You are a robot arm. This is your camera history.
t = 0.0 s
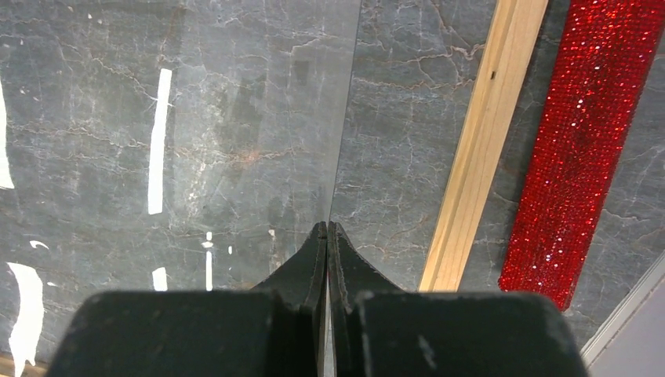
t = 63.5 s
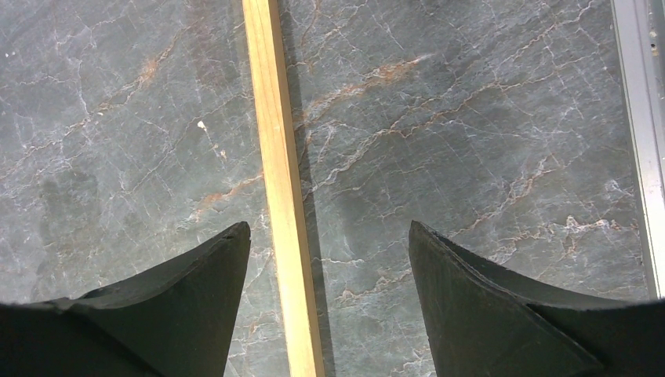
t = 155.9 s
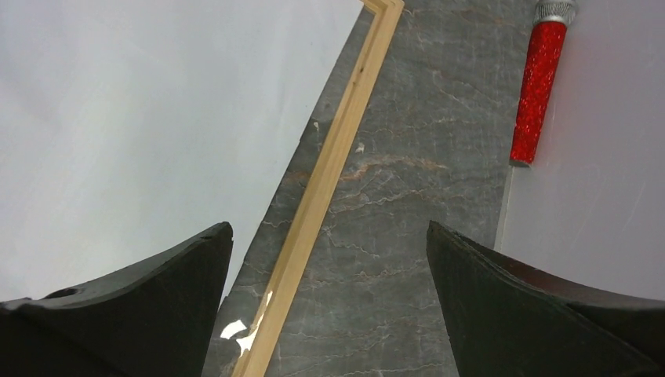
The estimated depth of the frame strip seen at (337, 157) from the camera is three hundred millimetres.
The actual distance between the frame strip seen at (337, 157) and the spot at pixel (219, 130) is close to one hundred two millimetres.
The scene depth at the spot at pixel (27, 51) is two hundred thirty-five millimetres.
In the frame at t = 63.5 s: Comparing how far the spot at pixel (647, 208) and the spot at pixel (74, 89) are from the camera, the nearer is the spot at pixel (647, 208).
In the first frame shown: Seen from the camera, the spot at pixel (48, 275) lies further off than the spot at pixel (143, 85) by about fifty-two millimetres.
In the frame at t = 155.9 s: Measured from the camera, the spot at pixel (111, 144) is two hundred forty-eight millimetres away.
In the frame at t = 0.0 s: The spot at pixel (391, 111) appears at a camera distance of two hundred ten millimetres.
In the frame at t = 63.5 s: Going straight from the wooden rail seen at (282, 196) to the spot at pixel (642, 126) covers one hundred eighty-five millimetres.
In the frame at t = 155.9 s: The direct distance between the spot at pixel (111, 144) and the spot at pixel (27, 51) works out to eighty-one millimetres.
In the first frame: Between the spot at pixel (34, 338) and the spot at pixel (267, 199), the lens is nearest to the spot at pixel (267, 199).
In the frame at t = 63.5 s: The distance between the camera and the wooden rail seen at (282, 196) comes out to one hundred ninety-nine millimetres.
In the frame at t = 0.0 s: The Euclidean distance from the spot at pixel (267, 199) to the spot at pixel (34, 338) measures two hundred fifty-nine millimetres.
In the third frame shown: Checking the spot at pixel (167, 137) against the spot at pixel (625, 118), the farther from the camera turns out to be the spot at pixel (625, 118).
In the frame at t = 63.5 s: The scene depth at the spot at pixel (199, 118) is two hundred twenty-two millimetres.
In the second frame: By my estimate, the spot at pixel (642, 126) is one hundred sixty millimetres from the camera.
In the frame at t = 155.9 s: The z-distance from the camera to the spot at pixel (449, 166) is three hundred sixty-one millimetres.
